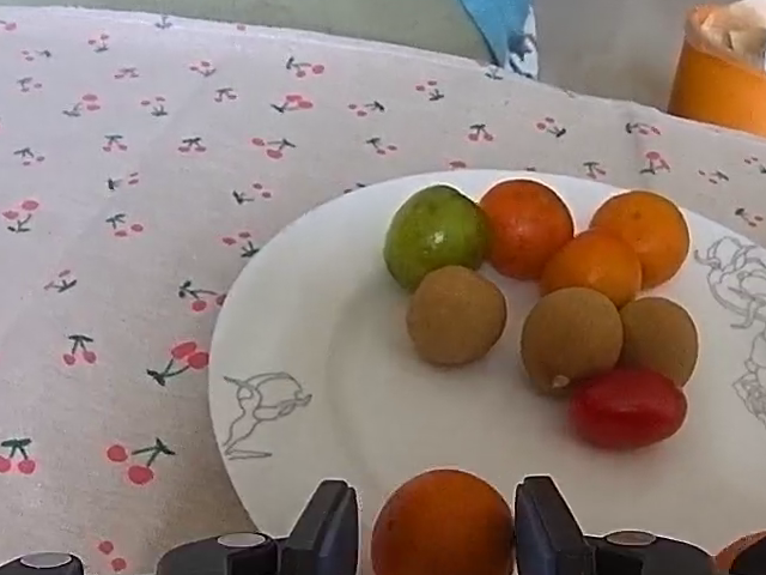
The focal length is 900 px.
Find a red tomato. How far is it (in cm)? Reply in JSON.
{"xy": [621, 411], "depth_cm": 22.7}
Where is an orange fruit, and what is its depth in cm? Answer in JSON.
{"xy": [442, 536], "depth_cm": 14.2}
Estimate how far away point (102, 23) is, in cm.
38.8
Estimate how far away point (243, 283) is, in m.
0.25
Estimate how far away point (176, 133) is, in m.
0.33
